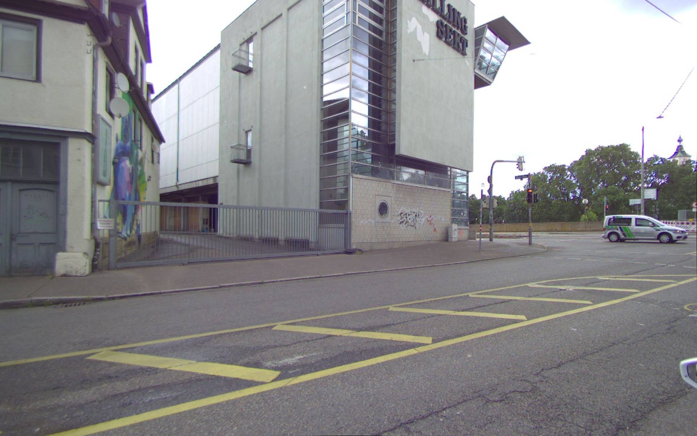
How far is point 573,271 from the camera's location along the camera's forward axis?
1017cm

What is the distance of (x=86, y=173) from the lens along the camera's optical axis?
1449 centimetres

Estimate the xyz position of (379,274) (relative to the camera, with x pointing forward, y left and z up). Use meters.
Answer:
(10.02, -0.80, -1.44)

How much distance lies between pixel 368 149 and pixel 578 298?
46.5ft

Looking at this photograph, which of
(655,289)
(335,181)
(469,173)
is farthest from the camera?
(469,173)

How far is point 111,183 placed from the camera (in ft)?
63.6

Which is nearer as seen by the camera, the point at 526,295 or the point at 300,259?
the point at 526,295

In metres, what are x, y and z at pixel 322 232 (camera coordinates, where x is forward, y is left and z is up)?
(16.75, 1.36, -0.52)

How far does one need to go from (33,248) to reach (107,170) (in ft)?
36.7

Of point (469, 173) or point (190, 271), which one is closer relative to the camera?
point (190, 271)

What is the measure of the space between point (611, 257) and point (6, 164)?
1908 cm

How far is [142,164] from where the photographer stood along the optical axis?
3732cm

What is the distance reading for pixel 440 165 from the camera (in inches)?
901

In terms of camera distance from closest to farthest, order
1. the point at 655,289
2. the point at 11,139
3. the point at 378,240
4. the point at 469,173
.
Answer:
the point at 655,289 → the point at 11,139 → the point at 378,240 → the point at 469,173

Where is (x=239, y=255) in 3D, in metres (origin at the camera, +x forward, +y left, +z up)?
(13.48, 4.20, -1.28)

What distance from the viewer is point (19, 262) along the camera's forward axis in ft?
27.5

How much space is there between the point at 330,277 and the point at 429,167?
16341 mm

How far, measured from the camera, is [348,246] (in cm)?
1812

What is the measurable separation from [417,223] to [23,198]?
18755mm

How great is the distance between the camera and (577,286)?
314 inches

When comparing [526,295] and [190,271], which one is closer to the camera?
[526,295]

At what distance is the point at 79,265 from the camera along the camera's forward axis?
9.86 metres

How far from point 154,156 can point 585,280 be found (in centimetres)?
3716
